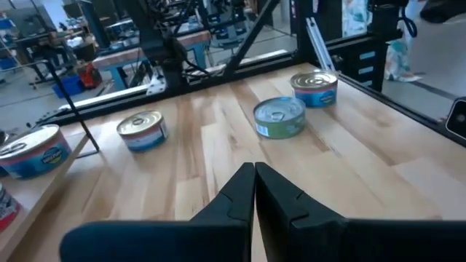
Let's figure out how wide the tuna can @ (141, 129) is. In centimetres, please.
Roughly 7.6 cm.
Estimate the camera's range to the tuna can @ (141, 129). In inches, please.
Roughly 16.1 in.
